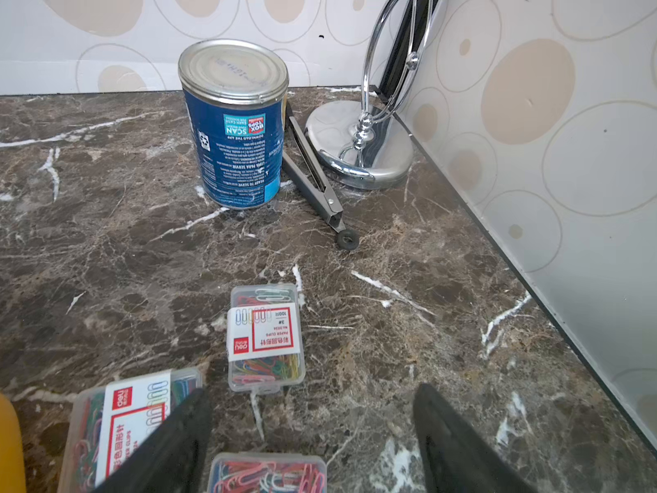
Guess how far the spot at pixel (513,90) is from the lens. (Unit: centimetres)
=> About 35.6 centimetres
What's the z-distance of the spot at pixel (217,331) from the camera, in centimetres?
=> About 21.3 centimetres
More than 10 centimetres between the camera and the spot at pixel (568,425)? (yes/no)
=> Yes
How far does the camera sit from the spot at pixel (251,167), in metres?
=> About 0.240 metres
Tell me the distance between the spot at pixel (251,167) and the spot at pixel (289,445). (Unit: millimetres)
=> About 202 millimetres
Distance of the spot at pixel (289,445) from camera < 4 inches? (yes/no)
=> No
